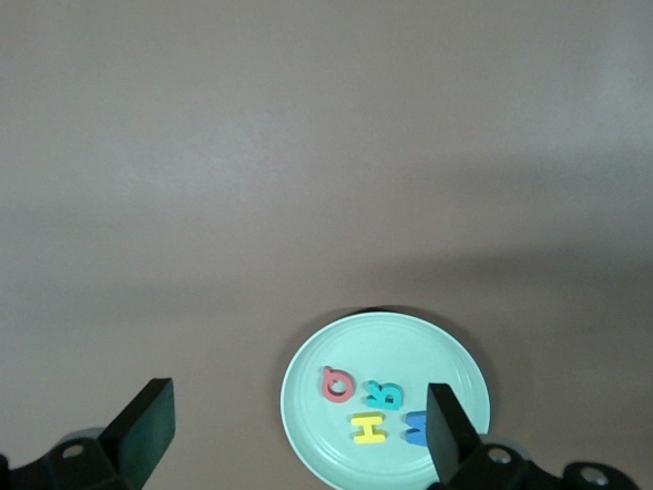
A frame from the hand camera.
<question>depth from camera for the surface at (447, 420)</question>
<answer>Maybe 0.124 m.</answer>
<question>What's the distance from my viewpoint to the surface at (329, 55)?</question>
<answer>0.386 m or so.</answer>
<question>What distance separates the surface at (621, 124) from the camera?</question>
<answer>Somewhere near 0.370 m.</answer>
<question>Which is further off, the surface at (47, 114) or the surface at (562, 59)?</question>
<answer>I'd go with the surface at (47, 114).</answer>
